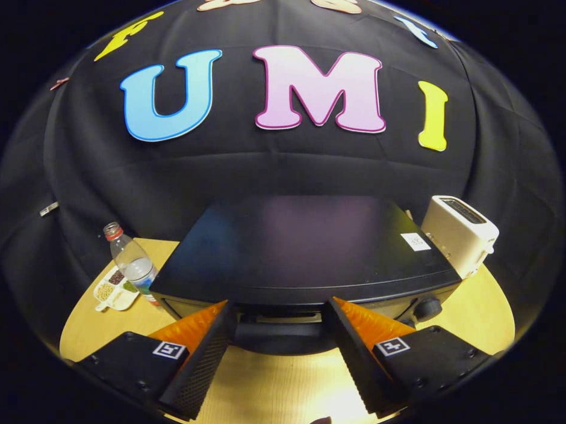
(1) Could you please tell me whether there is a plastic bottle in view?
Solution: Yes, there is a clear plastic bottle on the left side of the table.
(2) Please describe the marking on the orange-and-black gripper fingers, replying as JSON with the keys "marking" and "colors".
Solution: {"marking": "square fiducial tag", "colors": ["black", "white"]}
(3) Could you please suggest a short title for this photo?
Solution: Robot gripper facing a black appliance
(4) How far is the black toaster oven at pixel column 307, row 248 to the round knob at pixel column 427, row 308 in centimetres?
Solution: 15.7
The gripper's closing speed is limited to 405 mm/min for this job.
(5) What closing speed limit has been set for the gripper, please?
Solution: 405 mm/min
